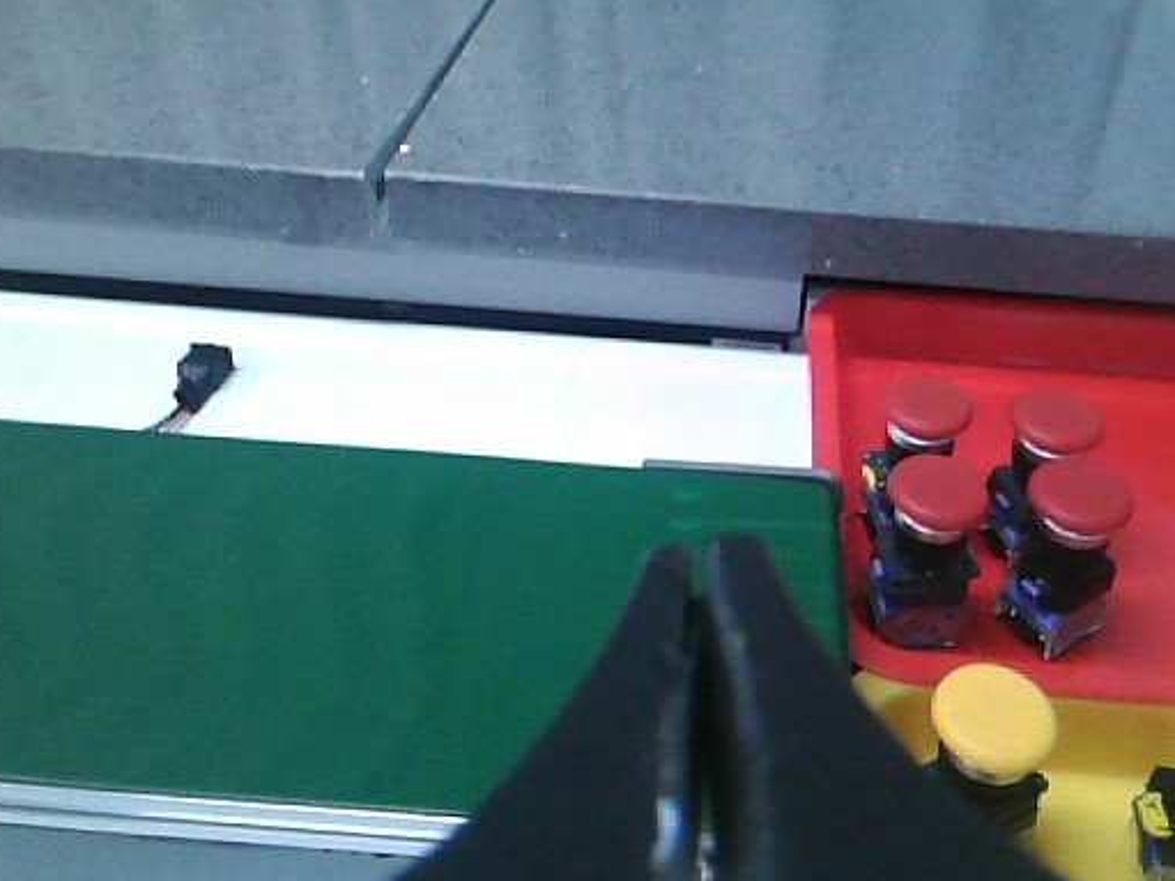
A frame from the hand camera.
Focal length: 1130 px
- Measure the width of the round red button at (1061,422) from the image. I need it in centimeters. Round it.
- Approximately 4cm.
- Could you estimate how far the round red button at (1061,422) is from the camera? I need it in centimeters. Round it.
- Approximately 46cm.
